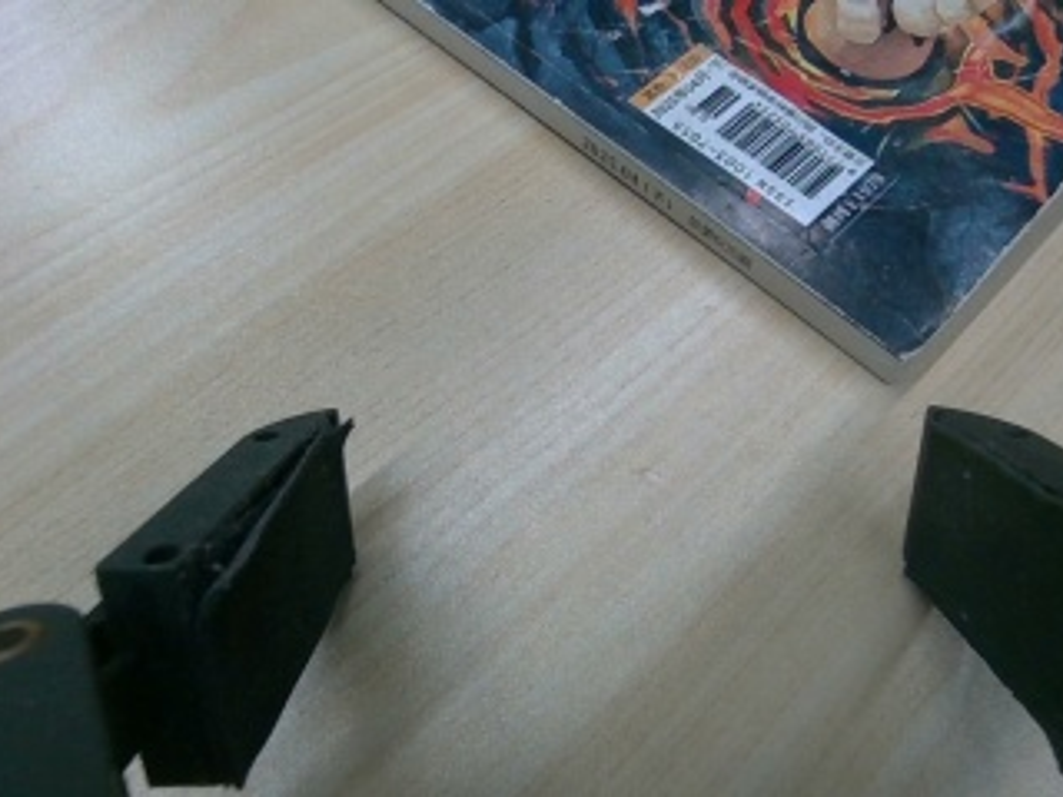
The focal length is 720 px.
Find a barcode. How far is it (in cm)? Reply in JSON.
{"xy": [752, 131], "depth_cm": 12.5}
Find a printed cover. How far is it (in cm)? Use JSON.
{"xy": [881, 167], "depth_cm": 12.2}
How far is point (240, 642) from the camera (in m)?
0.063
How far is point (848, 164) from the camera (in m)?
0.122
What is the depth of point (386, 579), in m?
0.101
